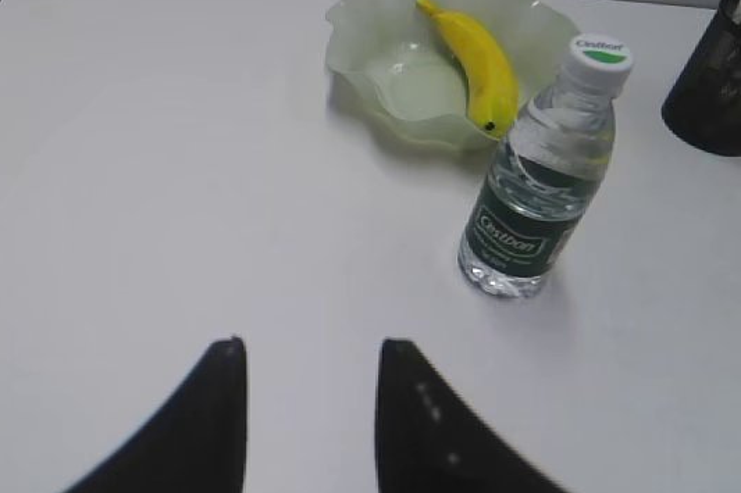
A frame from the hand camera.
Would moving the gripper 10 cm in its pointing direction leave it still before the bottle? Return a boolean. true
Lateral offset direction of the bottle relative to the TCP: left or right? right
